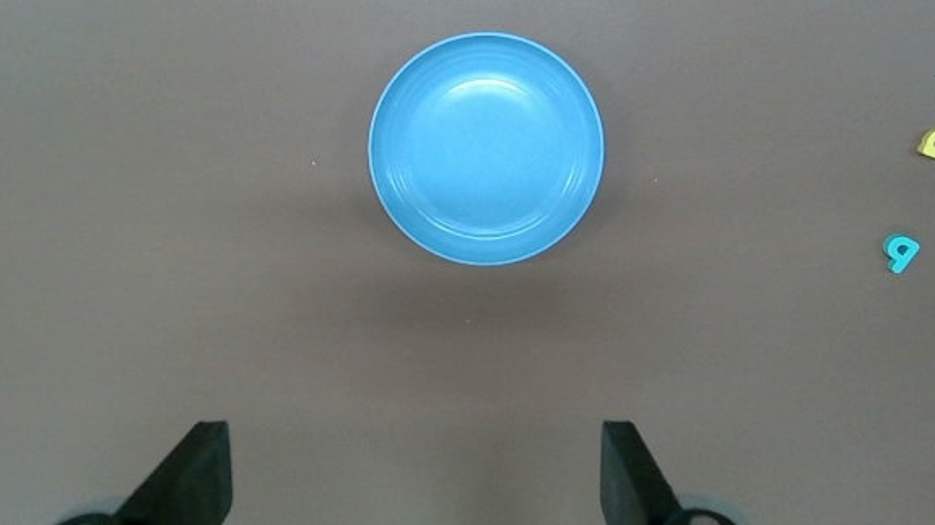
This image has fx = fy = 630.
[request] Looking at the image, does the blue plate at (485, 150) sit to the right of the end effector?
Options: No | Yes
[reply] Yes
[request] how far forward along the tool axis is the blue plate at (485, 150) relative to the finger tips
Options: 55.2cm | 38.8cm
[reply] 38.8cm
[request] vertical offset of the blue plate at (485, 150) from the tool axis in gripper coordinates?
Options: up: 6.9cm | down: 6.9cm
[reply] up: 6.9cm
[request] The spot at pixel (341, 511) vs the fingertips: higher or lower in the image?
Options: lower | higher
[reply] lower
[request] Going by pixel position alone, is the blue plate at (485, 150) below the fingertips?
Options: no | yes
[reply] no
